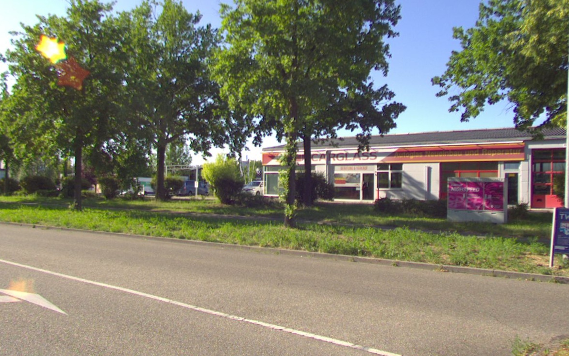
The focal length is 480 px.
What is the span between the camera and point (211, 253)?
12.1 m

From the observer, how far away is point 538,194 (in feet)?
94.8

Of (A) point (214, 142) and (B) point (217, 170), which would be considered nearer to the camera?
(A) point (214, 142)

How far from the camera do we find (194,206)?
29.7 metres

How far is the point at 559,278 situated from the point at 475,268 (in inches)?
56.5

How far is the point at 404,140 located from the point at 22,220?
25.6m

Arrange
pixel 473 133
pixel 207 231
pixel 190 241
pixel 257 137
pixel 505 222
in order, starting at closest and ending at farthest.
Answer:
pixel 190 241
pixel 207 231
pixel 505 222
pixel 257 137
pixel 473 133

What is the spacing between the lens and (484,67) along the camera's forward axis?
17595 mm

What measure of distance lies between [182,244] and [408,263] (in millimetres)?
6790

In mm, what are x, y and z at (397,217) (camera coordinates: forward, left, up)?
(21115, -4826, -1659)

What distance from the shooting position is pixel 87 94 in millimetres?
23935

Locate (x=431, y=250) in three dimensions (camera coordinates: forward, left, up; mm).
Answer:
(11370, -3378, -1630)

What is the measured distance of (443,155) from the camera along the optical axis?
31848 mm

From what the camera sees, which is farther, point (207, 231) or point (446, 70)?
point (446, 70)

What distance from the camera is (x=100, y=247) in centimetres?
1287

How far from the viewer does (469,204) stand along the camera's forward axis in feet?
60.7

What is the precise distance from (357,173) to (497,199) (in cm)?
1774

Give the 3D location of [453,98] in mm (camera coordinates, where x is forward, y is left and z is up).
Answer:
(20043, -6799, 3124)

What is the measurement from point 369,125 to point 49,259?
50.2 feet

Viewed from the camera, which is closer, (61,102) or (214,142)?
(61,102)

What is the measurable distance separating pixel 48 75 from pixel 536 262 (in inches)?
729

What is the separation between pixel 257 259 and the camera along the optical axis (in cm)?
1122

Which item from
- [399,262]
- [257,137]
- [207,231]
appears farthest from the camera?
[257,137]
